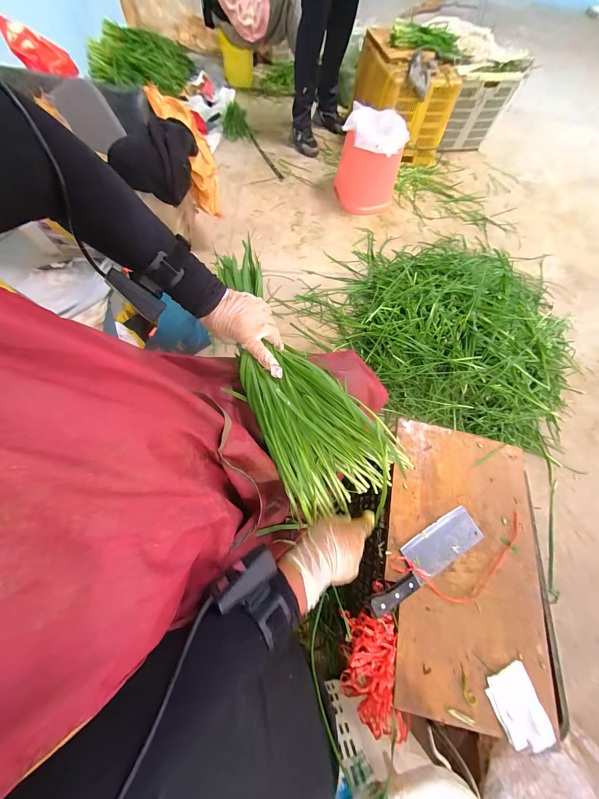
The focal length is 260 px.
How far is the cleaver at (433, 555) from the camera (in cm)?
49.5
